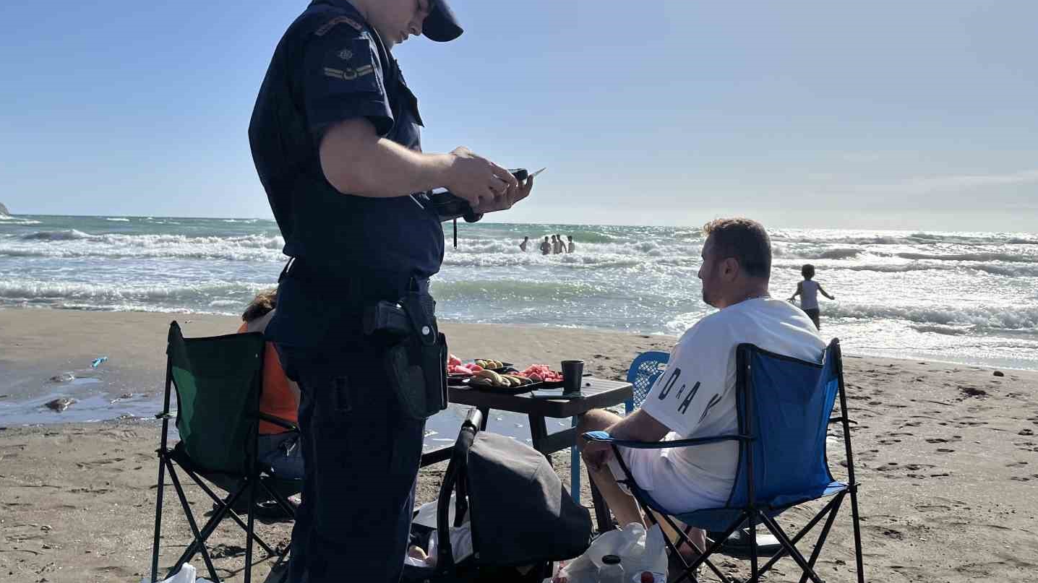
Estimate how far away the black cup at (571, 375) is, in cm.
325.2
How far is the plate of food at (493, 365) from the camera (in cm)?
366.2
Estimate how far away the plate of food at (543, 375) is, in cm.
349.8
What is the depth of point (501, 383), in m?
3.227
